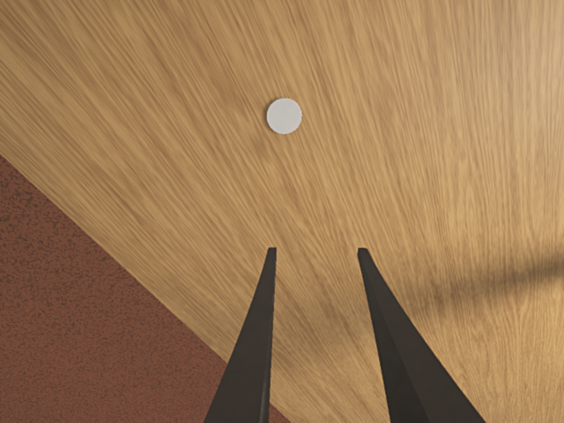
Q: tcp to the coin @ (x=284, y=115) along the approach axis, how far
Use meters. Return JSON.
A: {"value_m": 0.101}
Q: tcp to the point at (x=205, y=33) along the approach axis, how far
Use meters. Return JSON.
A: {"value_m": 0.101}
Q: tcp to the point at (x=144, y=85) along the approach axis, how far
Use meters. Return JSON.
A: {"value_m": 0.097}
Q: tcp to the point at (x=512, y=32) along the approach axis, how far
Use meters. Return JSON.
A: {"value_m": 0.117}
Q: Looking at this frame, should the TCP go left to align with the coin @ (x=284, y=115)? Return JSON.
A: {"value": true}
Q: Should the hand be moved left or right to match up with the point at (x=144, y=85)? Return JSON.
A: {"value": "left"}
